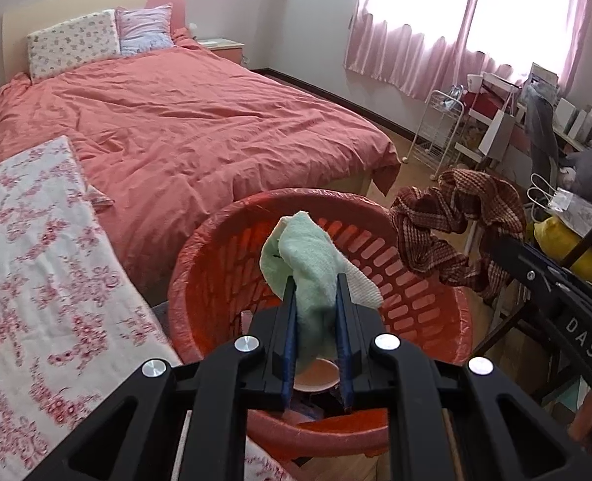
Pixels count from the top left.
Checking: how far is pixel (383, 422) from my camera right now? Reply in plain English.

195 millimetres from the camera.

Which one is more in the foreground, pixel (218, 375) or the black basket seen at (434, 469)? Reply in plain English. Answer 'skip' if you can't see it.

skip

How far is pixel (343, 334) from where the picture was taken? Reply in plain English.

About 83 millimetres from the camera.

